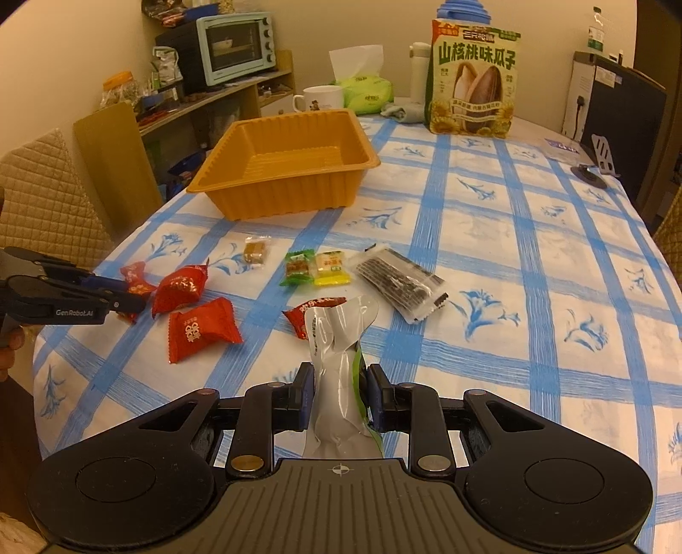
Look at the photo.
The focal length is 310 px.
Distance of the white mug located at [322, 98] from the lens? (in centimetres)
Answer:
56.8
Find a tissue pack and give the pixel.
Answer:
[362, 89]
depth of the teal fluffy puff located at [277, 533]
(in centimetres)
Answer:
can't see any teal fluffy puff
Is the big sunflower-seed bag located at [473, 81] more than 24 centimetres from where the picture was taken? (yes/no)
Answer:
yes
